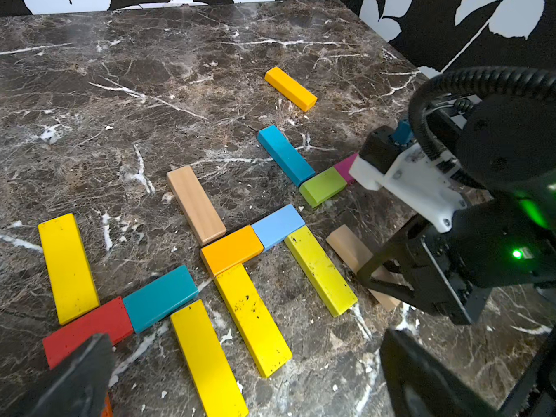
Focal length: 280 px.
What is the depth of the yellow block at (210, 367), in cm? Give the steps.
Actual size ≈ 3.0 cm
Endpoints: (192, 375), (227, 361)
Size in pixels = sqrt((227 - 192)^2 + (375 - 361)^2) = 38 px
Depth = focal length * actual size / size in pixels = 280 * 3.0 / 38 = 22.1 cm
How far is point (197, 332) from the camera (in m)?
0.238
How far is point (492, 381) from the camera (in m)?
0.283
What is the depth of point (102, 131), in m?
0.346
